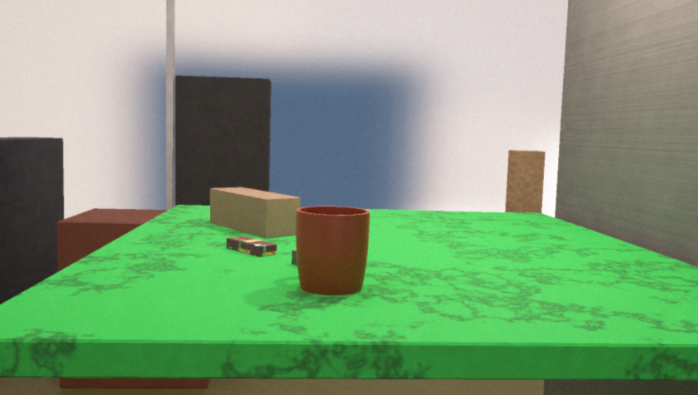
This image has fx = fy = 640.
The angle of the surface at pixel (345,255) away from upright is 3°.
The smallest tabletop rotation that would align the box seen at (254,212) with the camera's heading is 39°.
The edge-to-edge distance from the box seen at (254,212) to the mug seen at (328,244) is 24.1 cm.
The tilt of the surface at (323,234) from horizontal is 89°.
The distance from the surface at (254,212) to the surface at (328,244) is 37.2 cm.
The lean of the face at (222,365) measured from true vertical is 0°.
